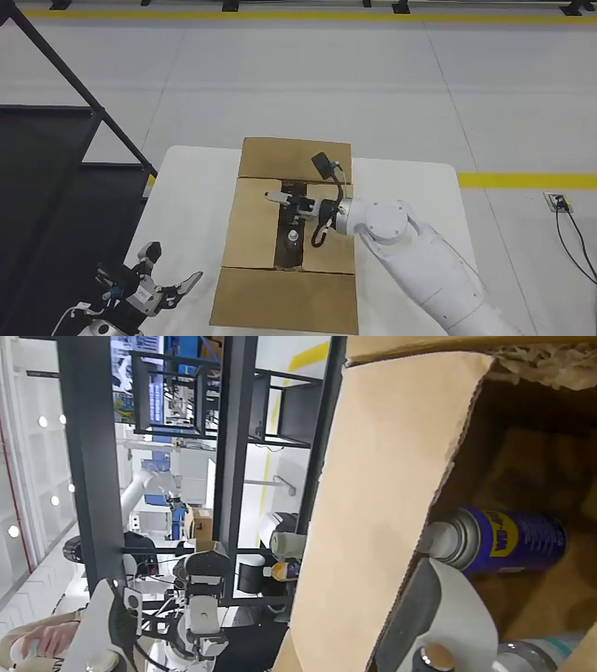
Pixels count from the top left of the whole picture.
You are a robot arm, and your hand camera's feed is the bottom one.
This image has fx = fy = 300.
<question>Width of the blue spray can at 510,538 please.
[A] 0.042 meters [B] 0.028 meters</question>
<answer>A</answer>
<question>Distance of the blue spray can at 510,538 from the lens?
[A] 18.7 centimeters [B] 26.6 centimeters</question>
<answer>A</answer>
